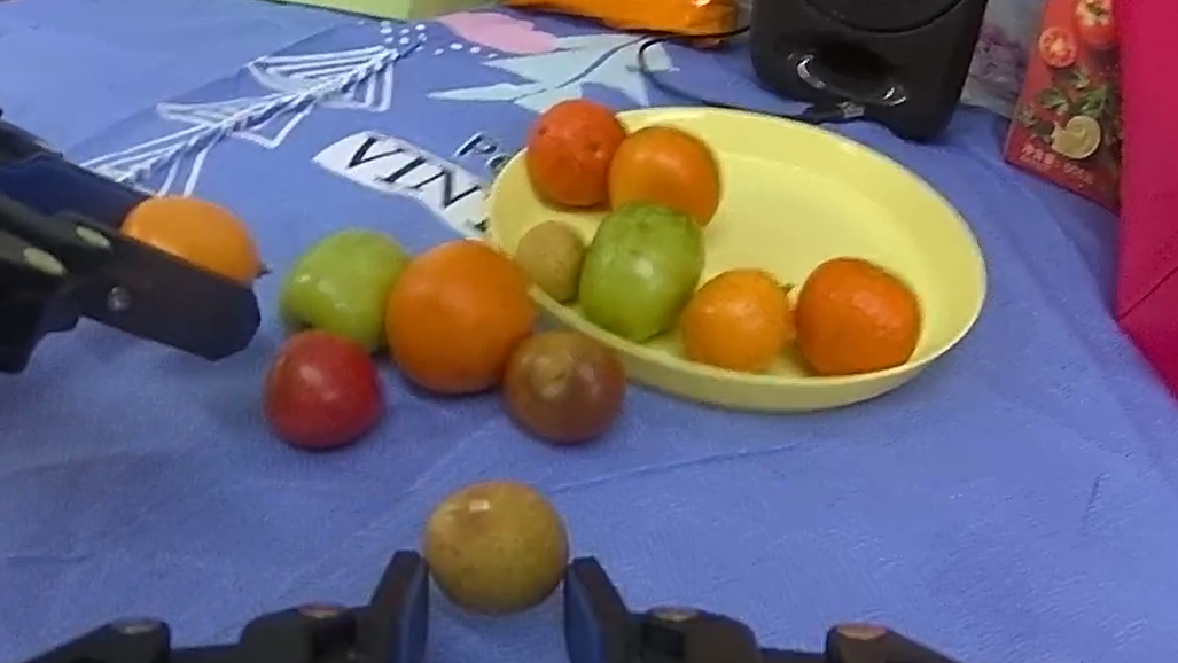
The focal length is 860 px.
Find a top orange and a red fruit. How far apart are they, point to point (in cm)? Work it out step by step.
Top orange: at (669, 168), depth: about 29.3 cm
Red fruit: at (325, 400), depth: about 21.9 cm
Offset in the image plane: about 13.2 cm
Depth offset = 29.3 - 21.9 = 7.4 cm
Total distance = sqrt(offset in the image plane^2 + depth offset^2) = sqrt(13.2^2 + 7.4^2) = 15.1 cm
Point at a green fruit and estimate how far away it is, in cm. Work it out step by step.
Pixel: (644, 260)
Opposite edges: (590, 248), (692, 292)
Span in the image = sqrt((692 - 590)^2 + (292 - 248)^2) = 111 px
Real span: about 3.5 cm
Distance = focal length * real span / span in the image = 860 * 3.5 / 111 = 27.1 cm
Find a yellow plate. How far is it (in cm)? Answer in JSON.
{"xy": [810, 199], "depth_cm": 34.9}
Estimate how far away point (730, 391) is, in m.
0.242
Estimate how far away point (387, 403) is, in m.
0.243
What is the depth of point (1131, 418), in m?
0.245
